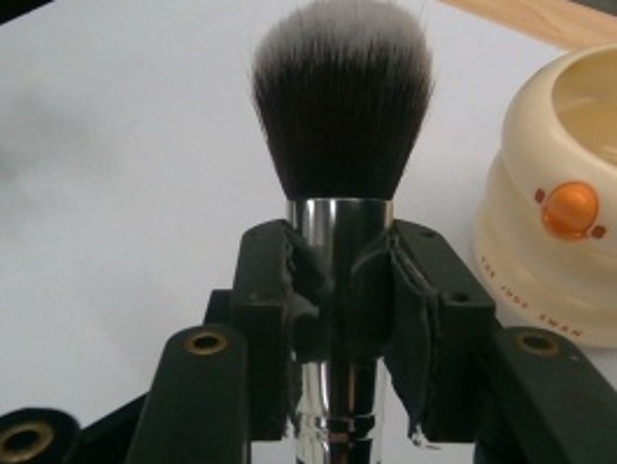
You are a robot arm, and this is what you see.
Does the spot at (527, 434) lie farther from the camera than the brush located at (341, 113)? (yes/no)
No.

Now find how far the brush located at (341, 113) is from the spot at (527, 434). Answer in a sentence.
Measured in 3D, the distance from the spot at (527, 434) to the brush located at (341, 113) is 5.8cm.

Is it the spot at (38, 425) or the spot at (247, 157) that's closer to the camera? Answer in a sentence.
Between the spot at (38, 425) and the spot at (247, 157), the one more in the foreground is the spot at (38, 425).

Which has the larger distance to the camera, the spot at (19, 57) or the spot at (185, 388)? Answer in a sentence.
Of the pair the spot at (19, 57) and the spot at (185, 388), the one farther out is the spot at (19, 57).

the depth at the spot at (457, 171)? Answer in a sentence.
Seen from the camera, the spot at (457, 171) lies at a depth of 30.9cm.

From where this photo was taken, how far away is the spot at (243, 381)? Tell me briefly.
The spot at (243, 381) appears at a camera distance of 6.5cm.

